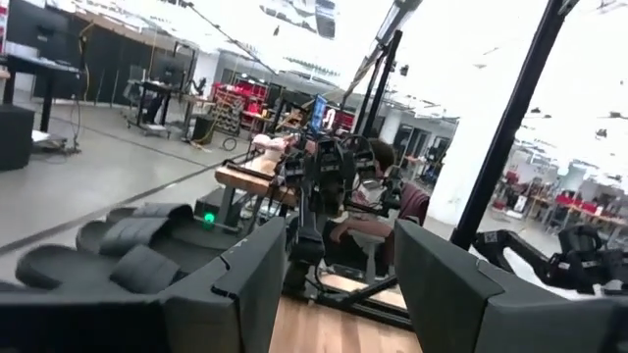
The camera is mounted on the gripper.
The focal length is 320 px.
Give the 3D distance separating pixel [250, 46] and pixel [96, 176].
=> Approx. 3.35 metres
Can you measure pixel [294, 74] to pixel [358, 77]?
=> Approx. 1.10 metres
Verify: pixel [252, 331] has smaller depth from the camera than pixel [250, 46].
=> Yep
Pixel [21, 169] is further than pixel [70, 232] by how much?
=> Approx. 0.71 metres
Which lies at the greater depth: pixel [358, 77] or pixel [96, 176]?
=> Pixel [358, 77]
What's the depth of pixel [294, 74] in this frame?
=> Approx. 5.49 metres
